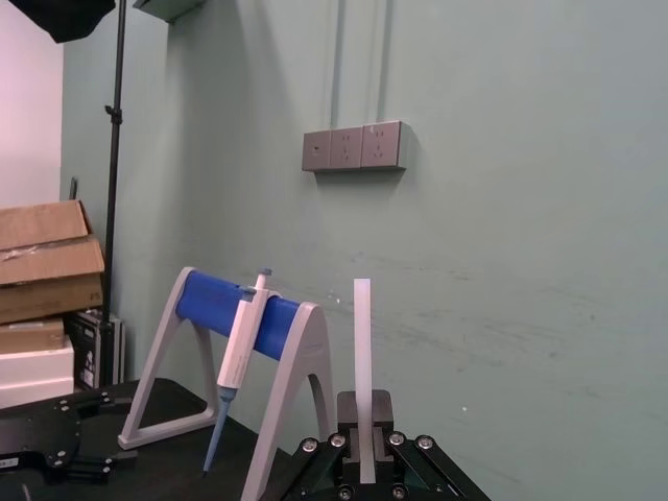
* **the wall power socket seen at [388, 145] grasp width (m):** 0.086
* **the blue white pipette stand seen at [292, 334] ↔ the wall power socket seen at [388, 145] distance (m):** 0.469
